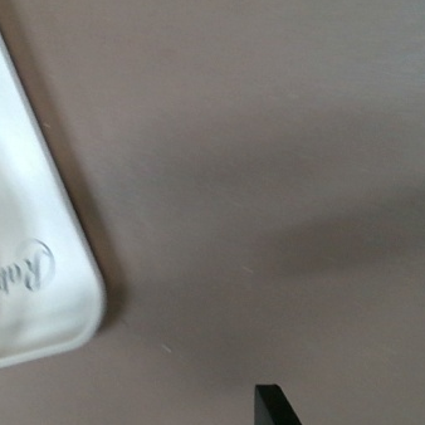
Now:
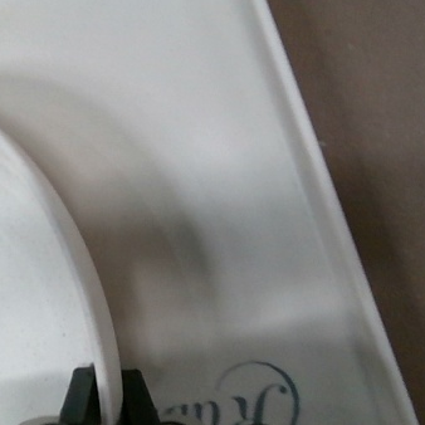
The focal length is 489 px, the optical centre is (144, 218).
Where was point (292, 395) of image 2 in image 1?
[50, 255]
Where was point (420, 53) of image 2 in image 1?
[78, 79]
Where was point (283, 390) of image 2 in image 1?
[45, 253]
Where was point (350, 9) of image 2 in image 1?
[47, 57]
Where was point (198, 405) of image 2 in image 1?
[9, 267]
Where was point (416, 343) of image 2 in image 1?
[94, 220]
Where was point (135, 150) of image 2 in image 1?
out of view
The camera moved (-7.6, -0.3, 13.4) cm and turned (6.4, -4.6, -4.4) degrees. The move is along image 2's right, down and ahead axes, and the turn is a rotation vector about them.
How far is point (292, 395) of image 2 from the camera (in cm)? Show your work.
Same point in image 1: (50, 255)
Lens distortion: small
Corrected for the turn = (50, 255) rotated by (-6.4, 4.6, 4.4) degrees = (85, 304)
Shift in x = 85 − 292 = -207 px
Pixels from centre = 85 − 144 = -59 px
Depth = (focal length × move right − pixels from centre × move ahead) / shift = (489 × (-7.6) − (-59) × 13.4) / (-207) = (-3716.4 − (-790.6)) / (-207) = -2925.8 / (-207) = 14.1 cm
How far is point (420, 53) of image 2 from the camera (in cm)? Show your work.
Same point in image 1: (78, 79)
Lens distortion: small
Corrected for the turn = (78, 79) rotated by (-6.4, 4.6, 4.4) degrees = (127, 134)
Shift in x = 127 − 420 = -293 px
Pixels from centre = 127 − 144 = -17 px
Depth = (focal length × move right − pixels from centre × move ahead) / shift = (489 × (-7.6) − (-17) × 13.4) / (-293) = (-3716.4 − (-227.8)) / (-293) = -3488.6 / (-293) = 11.9 cm
